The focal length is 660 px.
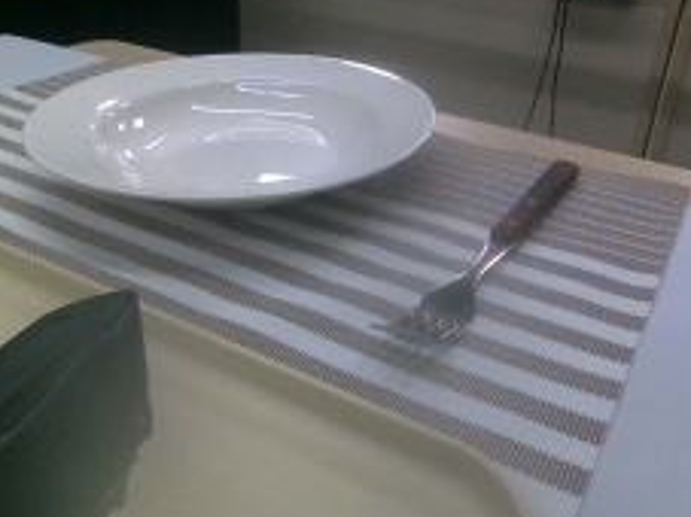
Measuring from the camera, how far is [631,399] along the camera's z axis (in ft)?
0.718

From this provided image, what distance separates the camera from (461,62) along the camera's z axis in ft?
4.843

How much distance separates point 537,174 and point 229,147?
0.578ft

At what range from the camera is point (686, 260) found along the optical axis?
0.969 ft

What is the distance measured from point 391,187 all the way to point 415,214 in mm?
33

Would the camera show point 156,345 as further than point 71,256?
No

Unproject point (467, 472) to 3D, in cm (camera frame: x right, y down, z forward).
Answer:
(3.5, 6.1, 18.4)

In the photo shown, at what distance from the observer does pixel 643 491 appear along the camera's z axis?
187 millimetres

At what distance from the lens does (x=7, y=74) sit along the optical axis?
51.6 cm

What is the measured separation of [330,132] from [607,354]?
219 millimetres

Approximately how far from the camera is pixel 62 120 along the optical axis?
357 millimetres

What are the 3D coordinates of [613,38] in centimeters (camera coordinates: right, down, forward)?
(54.9, -45.2, 131.7)

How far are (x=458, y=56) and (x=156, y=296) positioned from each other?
4.366 ft

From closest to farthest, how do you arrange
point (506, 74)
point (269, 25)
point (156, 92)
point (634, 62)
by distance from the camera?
point (156, 92) < point (634, 62) < point (506, 74) < point (269, 25)

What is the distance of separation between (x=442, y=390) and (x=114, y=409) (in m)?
0.162

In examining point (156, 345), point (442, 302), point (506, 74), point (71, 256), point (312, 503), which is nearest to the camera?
point (312, 503)

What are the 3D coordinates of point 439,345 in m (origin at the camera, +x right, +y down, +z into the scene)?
(0.036, 0.033, 0.245)

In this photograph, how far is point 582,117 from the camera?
141.4 centimetres

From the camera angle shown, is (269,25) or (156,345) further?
(269,25)

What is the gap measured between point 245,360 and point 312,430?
3.5cm

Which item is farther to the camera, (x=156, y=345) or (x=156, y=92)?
(x=156, y=92)

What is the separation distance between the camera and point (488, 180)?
1.201 ft

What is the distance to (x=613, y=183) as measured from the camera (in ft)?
1.201
